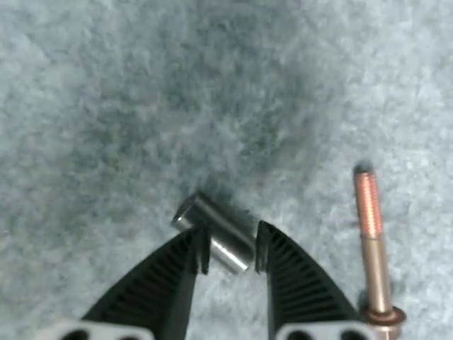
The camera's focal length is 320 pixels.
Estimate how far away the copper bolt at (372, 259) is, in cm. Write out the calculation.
Actual size ≈ 6.8 cm
Edge pixels: (354, 168), (386, 323)
Apparent size = √((386 − 354)² + (323 − 168)²) = 158 px
Depth = focal length × actual size ÷ apparent size = 320 × 6.8 ÷ 158 = 13.8 cm
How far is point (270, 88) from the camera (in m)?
0.132
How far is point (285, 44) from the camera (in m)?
0.131
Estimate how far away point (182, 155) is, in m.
0.128
